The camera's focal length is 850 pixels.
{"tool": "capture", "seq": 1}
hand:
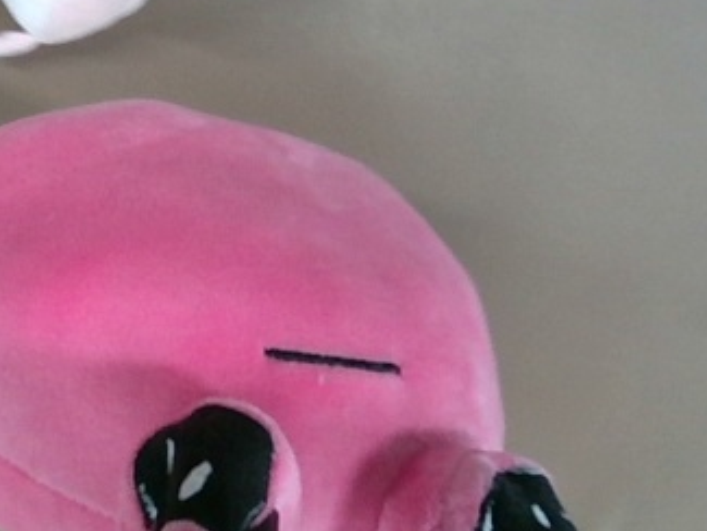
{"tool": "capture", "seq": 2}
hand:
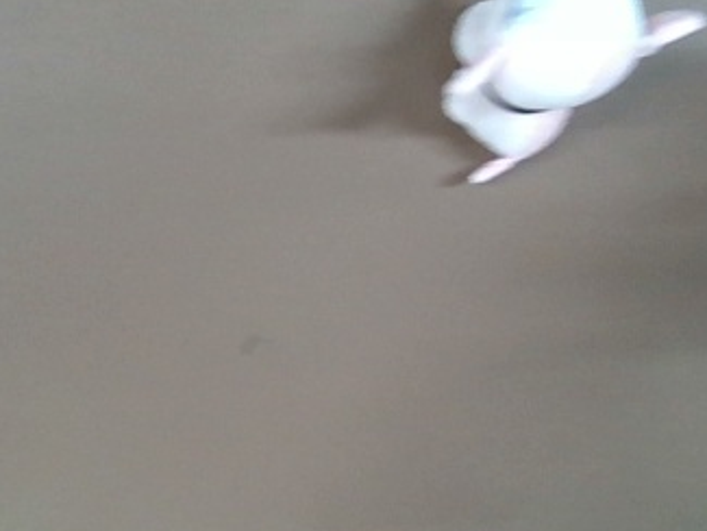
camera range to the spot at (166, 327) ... 0.680 m
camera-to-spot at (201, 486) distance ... 0.711 m
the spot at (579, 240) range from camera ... 0.727 m
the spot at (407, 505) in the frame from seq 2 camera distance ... 0.746 m
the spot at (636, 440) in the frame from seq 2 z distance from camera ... 0.772 m
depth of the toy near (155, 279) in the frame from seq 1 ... 0.178 m
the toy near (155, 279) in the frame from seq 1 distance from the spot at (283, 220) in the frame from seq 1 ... 0.032 m
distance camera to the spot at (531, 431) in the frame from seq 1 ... 0.713 m
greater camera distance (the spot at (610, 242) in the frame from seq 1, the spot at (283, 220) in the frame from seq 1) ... The spot at (610, 242) in the frame from seq 1
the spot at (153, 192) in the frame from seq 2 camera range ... 0.658 m
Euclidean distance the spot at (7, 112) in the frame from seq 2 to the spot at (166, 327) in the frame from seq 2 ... 0.211 m
